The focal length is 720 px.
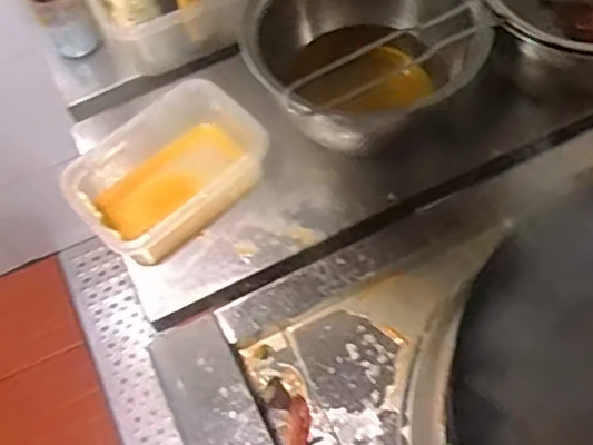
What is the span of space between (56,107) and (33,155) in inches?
4.60

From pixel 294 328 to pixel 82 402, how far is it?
0.97m

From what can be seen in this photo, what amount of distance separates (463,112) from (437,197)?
0.352 feet

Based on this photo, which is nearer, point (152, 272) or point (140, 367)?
point (152, 272)

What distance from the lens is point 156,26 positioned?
889 millimetres

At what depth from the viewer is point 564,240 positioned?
1.977ft

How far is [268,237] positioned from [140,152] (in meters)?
0.18

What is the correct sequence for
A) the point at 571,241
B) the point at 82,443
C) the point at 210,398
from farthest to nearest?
the point at 82,443 → the point at 210,398 → the point at 571,241

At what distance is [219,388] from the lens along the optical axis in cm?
73.6

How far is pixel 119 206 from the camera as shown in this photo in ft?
2.77

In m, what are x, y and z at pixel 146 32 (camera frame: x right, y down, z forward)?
(-0.185, -0.234, 0.895)

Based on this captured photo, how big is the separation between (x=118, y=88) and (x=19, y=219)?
2.552 feet

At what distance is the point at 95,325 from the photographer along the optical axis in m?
1.67

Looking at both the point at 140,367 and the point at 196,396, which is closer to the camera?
the point at 196,396

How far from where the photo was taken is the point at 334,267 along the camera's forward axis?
794 mm

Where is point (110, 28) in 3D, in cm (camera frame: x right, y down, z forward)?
(-23.3, -24.3, 91.0)

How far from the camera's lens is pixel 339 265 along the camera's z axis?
79.3cm

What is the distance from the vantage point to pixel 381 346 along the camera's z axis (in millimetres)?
795

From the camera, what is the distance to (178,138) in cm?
86.8

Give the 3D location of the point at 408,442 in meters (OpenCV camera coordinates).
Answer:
(0.115, 0.225, 0.737)

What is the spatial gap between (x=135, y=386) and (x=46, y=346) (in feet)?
0.79

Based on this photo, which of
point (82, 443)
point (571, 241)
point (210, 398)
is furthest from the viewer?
point (82, 443)

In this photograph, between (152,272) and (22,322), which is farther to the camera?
(22,322)
